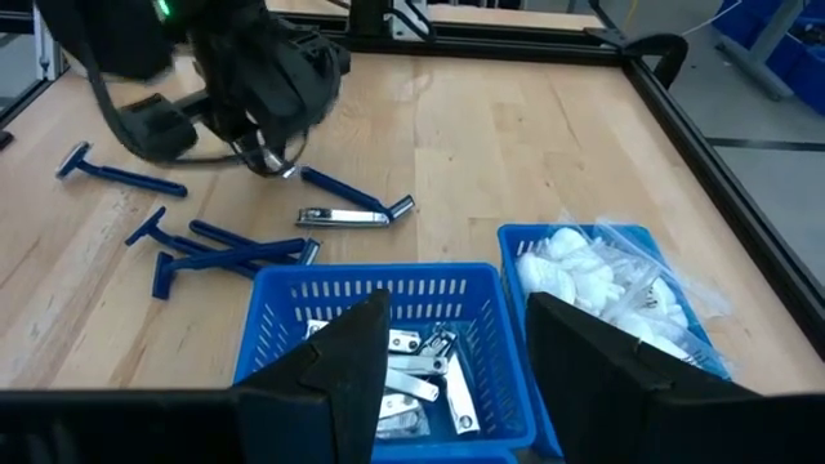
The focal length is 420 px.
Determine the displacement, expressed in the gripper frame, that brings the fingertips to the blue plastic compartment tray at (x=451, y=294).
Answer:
1.5 cm right; 8.3 cm down; 15.6 cm forward
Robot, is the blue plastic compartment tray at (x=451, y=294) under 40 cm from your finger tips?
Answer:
Yes
